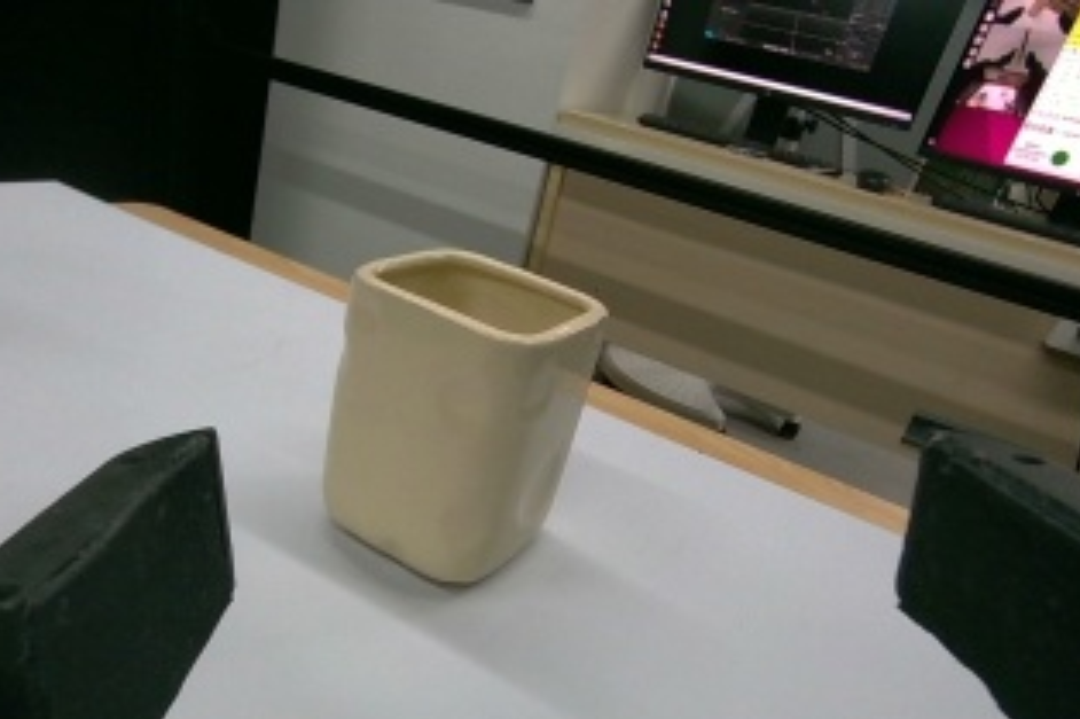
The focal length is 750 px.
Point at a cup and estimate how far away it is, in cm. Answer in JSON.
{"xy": [462, 428], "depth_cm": 25.2}
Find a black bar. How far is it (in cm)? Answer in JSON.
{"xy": [796, 225], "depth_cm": 104.0}
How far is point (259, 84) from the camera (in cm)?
156.9
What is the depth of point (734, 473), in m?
0.44
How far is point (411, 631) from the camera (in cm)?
26.2
